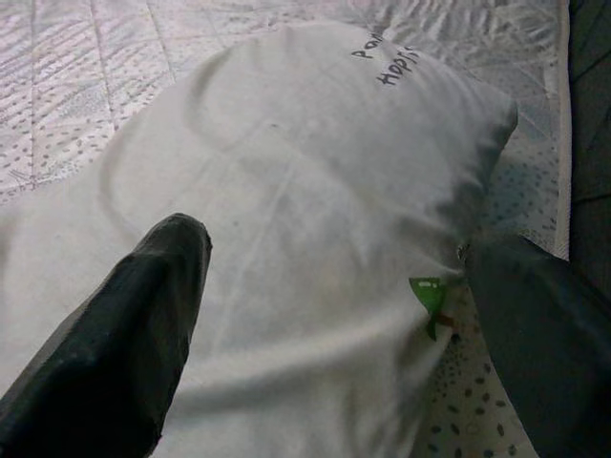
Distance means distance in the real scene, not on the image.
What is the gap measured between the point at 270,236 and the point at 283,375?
0.078 metres

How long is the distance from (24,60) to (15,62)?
0.012 m

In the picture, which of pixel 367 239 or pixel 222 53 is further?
pixel 222 53

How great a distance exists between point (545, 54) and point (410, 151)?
0.565 meters

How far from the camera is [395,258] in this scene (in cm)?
23.9

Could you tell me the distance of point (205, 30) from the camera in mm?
668

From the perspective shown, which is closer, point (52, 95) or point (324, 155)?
point (324, 155)

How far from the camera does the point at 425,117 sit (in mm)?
332

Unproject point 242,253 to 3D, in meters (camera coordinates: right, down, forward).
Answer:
(-0.038, 0.016, 0.219)

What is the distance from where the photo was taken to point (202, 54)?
623mm

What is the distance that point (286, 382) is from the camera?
0.186 metres

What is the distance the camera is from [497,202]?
47.4 centimetres

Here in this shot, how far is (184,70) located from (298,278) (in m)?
0.502

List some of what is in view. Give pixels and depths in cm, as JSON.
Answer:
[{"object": "small green tag", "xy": [430, 295], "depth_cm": 23.8}]

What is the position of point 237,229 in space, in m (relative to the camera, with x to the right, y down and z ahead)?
(-0.042, 0.003, 0.228)

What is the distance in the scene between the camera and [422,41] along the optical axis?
68.9 cm

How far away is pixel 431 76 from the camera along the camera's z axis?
0.374 m

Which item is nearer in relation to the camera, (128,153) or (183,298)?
(183,298)
